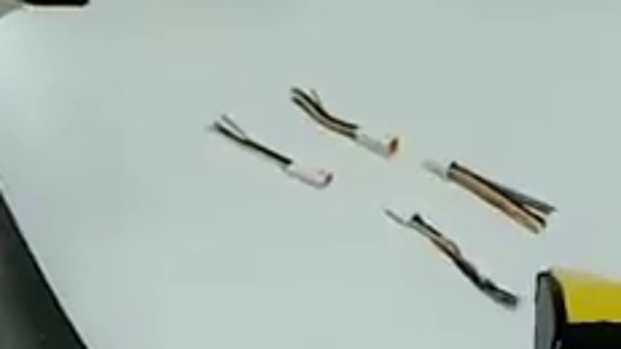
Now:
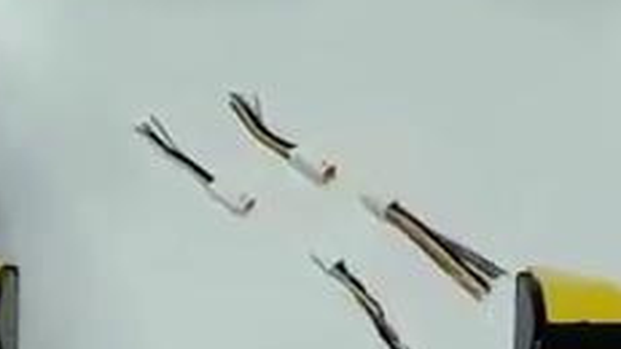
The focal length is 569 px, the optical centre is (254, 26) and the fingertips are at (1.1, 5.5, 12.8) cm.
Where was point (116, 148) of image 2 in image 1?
[192, 145]
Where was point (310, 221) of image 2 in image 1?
[382, 186]
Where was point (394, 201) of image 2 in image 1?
[452, 162]
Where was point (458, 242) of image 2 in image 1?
[515, 190]
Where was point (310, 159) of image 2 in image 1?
[375, 136]
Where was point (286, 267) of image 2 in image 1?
[363, 225]
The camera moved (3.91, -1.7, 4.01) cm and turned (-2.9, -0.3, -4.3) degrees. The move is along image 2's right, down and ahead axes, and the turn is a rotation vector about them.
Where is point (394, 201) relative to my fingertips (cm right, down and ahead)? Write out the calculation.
In image 1: (452, 162)
Lens distortion: large, but it mostly cancels out here
Without the rotation = (452, 162) rotated by (2.9, 0.3, 4.3) degrees = (443, 146)
Shift in y = 146 - 201 = -55 px
Pixels from centre = 146 - 26 = 120 px
Depth = (focal length * move down - pixels from centre * move ahead) / shift = (569 * (-1.7) - 120 * 4.01) / (-55) = (-967.3 - 481.2) / (-55) = -1448.5 / (-55) = 26.3 cm
Right of the camera: about 6.9 cm
Down from the camera: about 8.6 cm
Offset = (right, down, depth) - fingertips = (6.9, 8.6, 26.3) - (1.1, 5.5, 12.8) = (5.8, 3.1, 13.5) cm
Between the fingers? no
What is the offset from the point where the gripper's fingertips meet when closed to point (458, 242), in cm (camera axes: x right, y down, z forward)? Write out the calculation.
In image 1: (515, 190)
Lens distortion: large, but it mostly cancels out here
Without the rotation = (515, 190) rotated by (2.9, 0.3, 4.3) degrees = (503, 178)
Shift in y = 178 - 242 = -64 px
Pixels from centre = 178 - 26 = 152 px
Depth = (focal length * move down - pixels from centre * move ahead) / shift = (569 * (-1.7) - 152 * 4.01) / (-64) = (-967.3 - 609.52) / (-64) = -1576.82 / (-64) = 24.6 cm
Right of the camera: about 9.8 cm
Down from the camera: about 10.4 cm
Offset = (right, down, depth) - fingertips = (9.8, 10.4, 24.6) - (1.1, 5.5, 12.8) = (8.7, 4.9, 11.8) cm
Between the fingers? no
